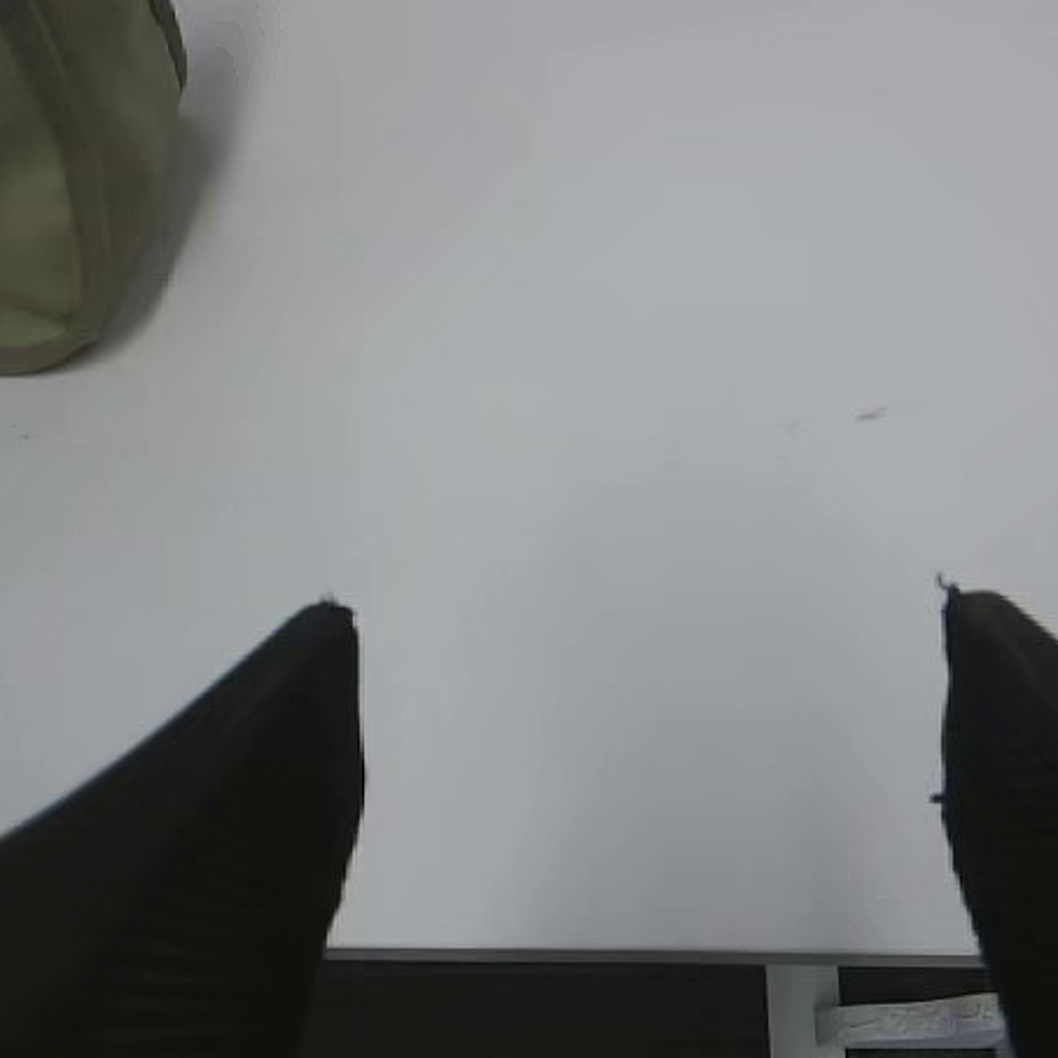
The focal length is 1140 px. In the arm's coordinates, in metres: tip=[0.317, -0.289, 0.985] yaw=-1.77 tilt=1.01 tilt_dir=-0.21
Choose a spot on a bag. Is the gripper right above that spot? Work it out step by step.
Bag: pixel (22, 148)
Going straight down, the gripper lands at: (624, 1013)
Error right in the image ≈ -0.200 m
Error up in the image ≈ 0.252 m
Image right, in the arm's axes = (cos(yaw), sin(yaw)) = (cos(-1.77), sin(-1.77)) = (-0.198, -0.980)
Image up, in the arm's axes = (-sin(yaw), cos(yaw)) = (0.980, -0.198)
Move = error right × image right + error up × image up = -0.200 × (-0.198, -0.980) + 0.252 × (0.980, -0.198) = (0.287, 0.146) m
Goal = tip + move = (0.317, -0.289) + (0.287, 0.146) = (0.604, -0.143) m
Distance to move = √(0.287² + 0.146²) = 0.322 m
Lined up (within 0.02 m)? 0.322 ≥ 0.02, so no
